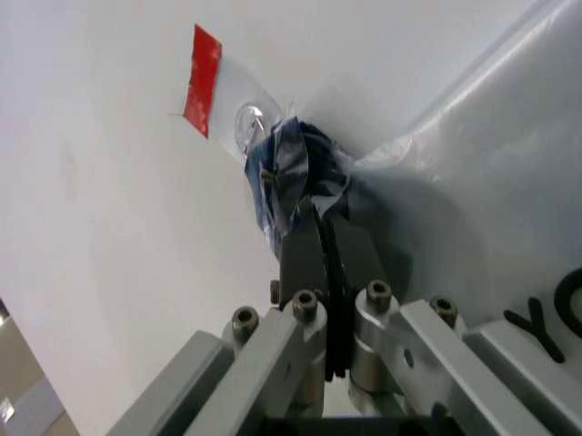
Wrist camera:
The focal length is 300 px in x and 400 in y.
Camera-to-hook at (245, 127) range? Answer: 18.4 cm
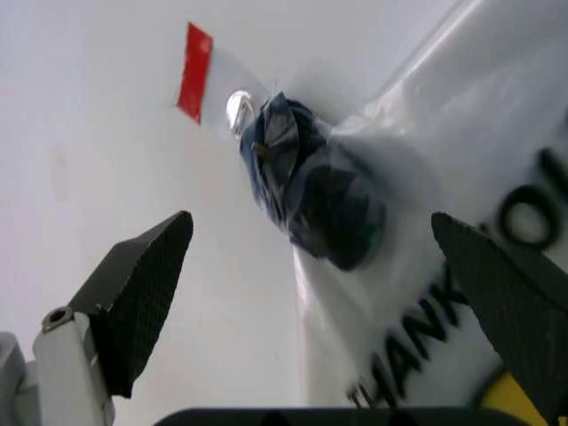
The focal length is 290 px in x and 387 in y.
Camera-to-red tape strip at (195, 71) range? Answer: 21.5 cm
